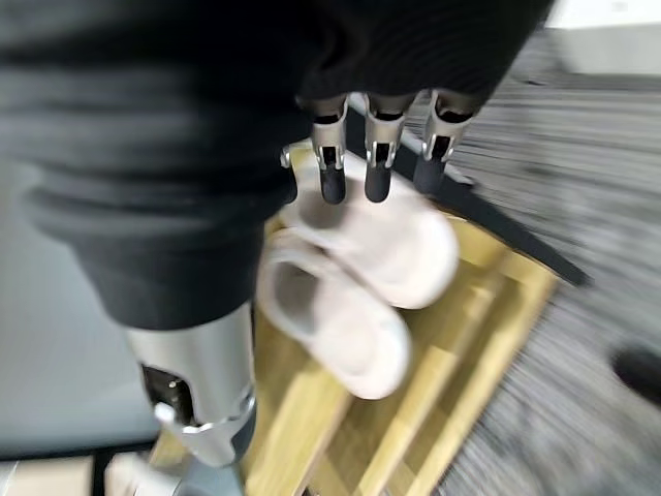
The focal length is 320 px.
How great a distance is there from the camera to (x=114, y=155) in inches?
1.99

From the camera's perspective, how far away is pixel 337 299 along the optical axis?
331mm

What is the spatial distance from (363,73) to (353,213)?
26.8cm

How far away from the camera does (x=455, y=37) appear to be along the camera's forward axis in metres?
0.061

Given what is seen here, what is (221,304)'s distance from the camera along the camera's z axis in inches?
2.55

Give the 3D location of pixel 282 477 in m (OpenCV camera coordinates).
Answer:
(-0.038, 0.248, 0.379)

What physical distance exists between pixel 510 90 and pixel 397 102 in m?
0.798

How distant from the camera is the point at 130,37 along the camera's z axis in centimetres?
4.1

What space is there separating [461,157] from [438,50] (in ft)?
2.643

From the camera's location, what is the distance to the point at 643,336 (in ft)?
1.608

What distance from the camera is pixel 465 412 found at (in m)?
0.571

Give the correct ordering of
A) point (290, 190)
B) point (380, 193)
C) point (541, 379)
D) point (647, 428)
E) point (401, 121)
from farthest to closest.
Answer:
point (541, 379) → point (647, 428) → point (380, 193) → point (401, 121) → point (290, 190)

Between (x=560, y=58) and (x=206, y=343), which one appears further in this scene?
(x=560, y=58)

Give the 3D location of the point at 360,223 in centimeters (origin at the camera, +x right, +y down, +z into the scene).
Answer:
(4.6, -4.1, 32.6)

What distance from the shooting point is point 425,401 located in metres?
0.441

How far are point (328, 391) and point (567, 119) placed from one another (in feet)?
2.236

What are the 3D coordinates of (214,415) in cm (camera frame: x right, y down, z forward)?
(-2.5, 3.7, 8.0)

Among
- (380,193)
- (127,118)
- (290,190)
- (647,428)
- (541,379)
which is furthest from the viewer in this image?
(541,379)

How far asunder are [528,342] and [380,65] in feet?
2.258

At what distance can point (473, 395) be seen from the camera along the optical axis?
566 millimetres

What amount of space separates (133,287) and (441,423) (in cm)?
65.5

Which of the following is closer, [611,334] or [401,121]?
[401,121]

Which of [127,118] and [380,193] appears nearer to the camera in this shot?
[127,118]
